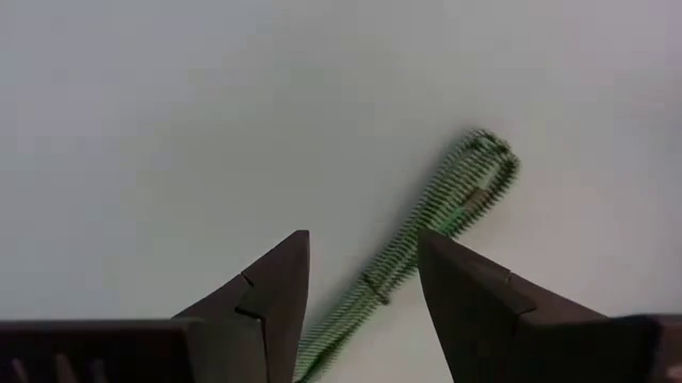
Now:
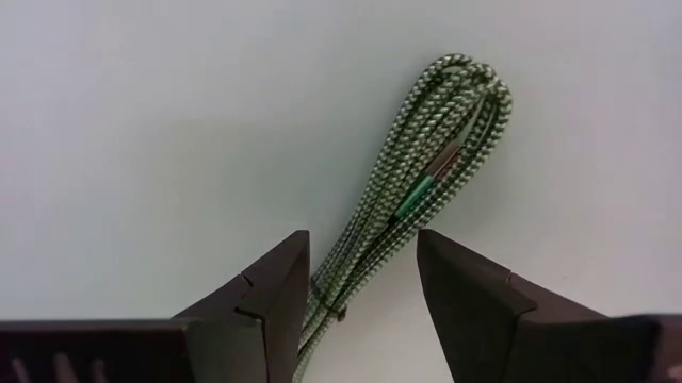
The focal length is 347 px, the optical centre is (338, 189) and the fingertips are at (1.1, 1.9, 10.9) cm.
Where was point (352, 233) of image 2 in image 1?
[403, 241]
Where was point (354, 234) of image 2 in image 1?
[404, 241]
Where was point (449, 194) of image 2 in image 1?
[474, 220]
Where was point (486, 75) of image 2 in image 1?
[505, 147]
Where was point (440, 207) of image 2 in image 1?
[468, 228]
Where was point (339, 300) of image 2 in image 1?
[388, 289]
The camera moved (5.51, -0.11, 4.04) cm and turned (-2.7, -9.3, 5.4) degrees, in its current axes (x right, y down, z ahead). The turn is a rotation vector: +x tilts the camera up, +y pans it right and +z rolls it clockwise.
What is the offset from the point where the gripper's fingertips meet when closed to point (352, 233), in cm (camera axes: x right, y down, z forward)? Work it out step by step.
Match in image 1: (403, 241)
Lens distortion: small
With the camera's turn undone = (403, 241) rotated by (2.7, 9.3, -5.4) degrees = (467, 217)
Disparity in x = 467 − 352 = 115 px
Pixels from centre = 467 − 338 = 129 px
Depth = (focal length × move right − pixels from centre × move ahead) / disparity = (347 × 5.51 − 129 × 4.04) / 115 = (1911.97 − 521.16) / 115 = 1390.81 / 115 = 12.1 cm
Right of the camera = (x − centre x) × depth / focal length = (352 − 338) × 12.1 / 347 = 0.5 cm
Down from the camera = (y − centre y) × depth / focal length = (233 − 189) × 12.1 / 347 = 1.5 cm
Offset = (right, down, depth) − fingertips = (0.5, 1.5, 12.1) − (1.1, 1.9, 10.9) = (-0.6, -0.4, 1.2) cm
Would the fingertips close on that exact spot? maybe
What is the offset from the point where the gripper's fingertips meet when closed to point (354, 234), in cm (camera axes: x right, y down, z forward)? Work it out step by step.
Match in image 1: (404, 241)
Lens distortion: small
With the camera's turn undone = (404, 241) rotated by (2.7, 9.3, -5.4) degrees = (468, 217)
Disparity in x = 468 − 354 = 114 px
Pixels from centre = 468 − 338 = 130 px
Depth = (focal length × move right − pixels from centre × move ahead) / disparity = (347 × 5.51 − 130 × 4.04) / 114 = (1911.97 − 525.2) / 114 = 1386.77 / 114 = 12.2 cm
Right of the camera = (x − centre x) × depth / focal length = (354 − 338) × 12.2 / 347 = 0.6 cm
Down from the camera = (y − centre y) × depth / focal length = (234 − 189) × 12.2 / 347 = 1.6 cm
Offset = (right, down, depth) − fingertips = (0.6, 1.6, 12.2) − (1.1, 1.9, 10.9) = (-0.5, -0.3, 1.3) cm
Would the fingertips close on that exact spot? maybe
